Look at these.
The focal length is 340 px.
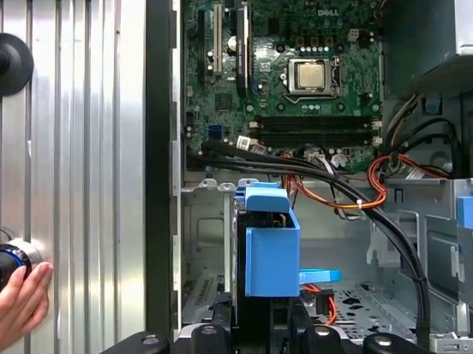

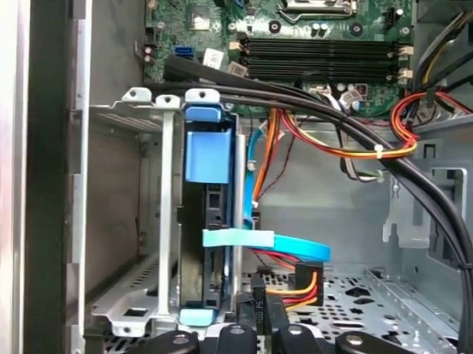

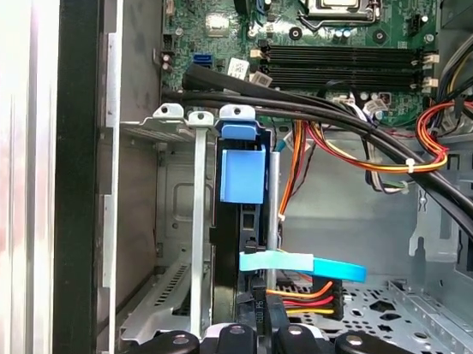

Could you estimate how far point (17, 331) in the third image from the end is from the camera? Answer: 16.3 inches or so.
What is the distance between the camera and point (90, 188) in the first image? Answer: It's 17.5 inches away.
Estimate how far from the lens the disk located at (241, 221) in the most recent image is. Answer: The camera is 6.8 inches from the disk located at (241, 221) in the most recent image.
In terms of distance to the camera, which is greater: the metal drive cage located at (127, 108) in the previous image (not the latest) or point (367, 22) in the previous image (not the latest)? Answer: That's point (367, 22) in the previous image (not the latest).
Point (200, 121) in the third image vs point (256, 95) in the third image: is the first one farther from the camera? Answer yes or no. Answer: no
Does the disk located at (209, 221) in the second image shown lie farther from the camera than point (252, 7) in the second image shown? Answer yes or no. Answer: no
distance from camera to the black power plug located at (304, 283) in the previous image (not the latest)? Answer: Somewhere near 7.2 inches.
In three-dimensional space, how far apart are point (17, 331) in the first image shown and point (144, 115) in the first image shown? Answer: Roughly 13.4 inches.
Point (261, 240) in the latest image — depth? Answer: About 7.0 inches.
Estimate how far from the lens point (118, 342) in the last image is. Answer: I'd estimate 6.6 inches.
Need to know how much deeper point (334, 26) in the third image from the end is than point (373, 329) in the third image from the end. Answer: Roughly 4.4 inches.
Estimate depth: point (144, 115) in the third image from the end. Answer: Roughly 10.7 inches.
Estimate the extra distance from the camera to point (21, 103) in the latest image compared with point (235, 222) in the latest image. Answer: Approximately 6.3 inches.
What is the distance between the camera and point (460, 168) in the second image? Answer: Looks like 9.0 inches.
